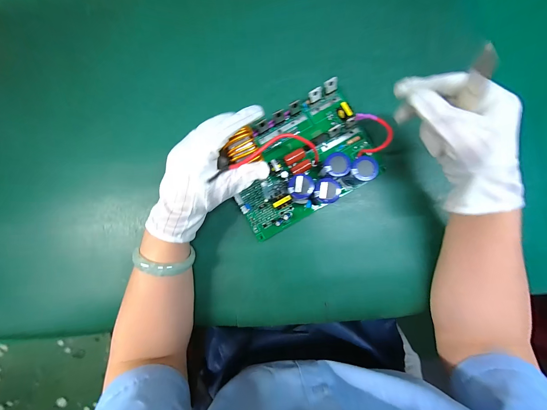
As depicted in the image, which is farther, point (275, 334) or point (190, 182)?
point (275, 334)

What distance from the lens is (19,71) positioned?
38.0cm

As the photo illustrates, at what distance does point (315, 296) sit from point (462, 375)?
174 millimetres

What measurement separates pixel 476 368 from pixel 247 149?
34.3 centimetres

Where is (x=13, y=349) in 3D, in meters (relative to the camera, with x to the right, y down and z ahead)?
(-0.511, 0.283, 0.459)

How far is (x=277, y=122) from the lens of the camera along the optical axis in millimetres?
311

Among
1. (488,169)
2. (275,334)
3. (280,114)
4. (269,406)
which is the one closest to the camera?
(488,169)

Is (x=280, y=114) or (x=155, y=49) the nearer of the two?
(x=280, y=114)

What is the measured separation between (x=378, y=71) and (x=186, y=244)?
354mm

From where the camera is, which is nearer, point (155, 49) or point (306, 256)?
point (306, 256)

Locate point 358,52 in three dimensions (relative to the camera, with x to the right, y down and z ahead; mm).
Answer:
(120, -217, 334)

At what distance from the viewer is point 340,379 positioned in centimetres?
28.2

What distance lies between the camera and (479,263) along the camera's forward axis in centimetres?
25.3

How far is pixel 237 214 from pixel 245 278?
0.292ft

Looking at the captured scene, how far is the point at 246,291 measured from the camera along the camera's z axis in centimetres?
32.0

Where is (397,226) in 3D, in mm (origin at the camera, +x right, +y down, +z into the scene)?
(170, 30, 323)

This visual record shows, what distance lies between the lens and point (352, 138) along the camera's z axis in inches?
12.44

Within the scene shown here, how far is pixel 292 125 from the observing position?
32.2 centimetres

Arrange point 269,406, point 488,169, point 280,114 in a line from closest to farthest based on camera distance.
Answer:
point 488,169 → point 269,406 → point 280,114

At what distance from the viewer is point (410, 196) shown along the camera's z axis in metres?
0.327

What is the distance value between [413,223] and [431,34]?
0.854 ft

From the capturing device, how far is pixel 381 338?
377 millimetres

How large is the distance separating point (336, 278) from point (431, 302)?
0.126m
